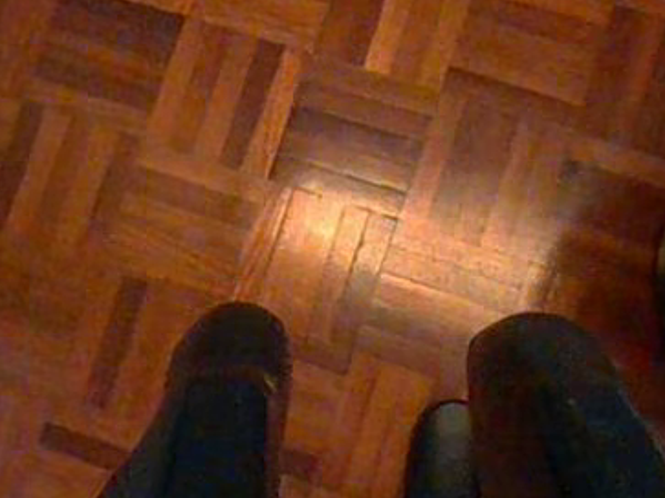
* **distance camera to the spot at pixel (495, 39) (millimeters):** 678
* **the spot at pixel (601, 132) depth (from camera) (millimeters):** 662
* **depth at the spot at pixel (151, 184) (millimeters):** 679
